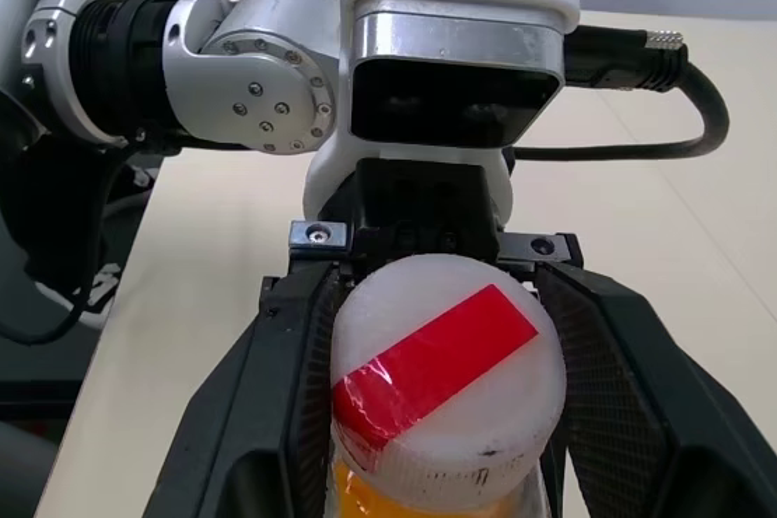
Planning a pinch grasp on the white cap: how wide is it? In inches, please. Reply in plain English.
Answer: The white cap is roughly 1.4 inches across.
Camera distance of the white cap? In inches, please. Reply in plain English.
Answer: In this image, the depth of the white cap is roughly 3.2 inches.
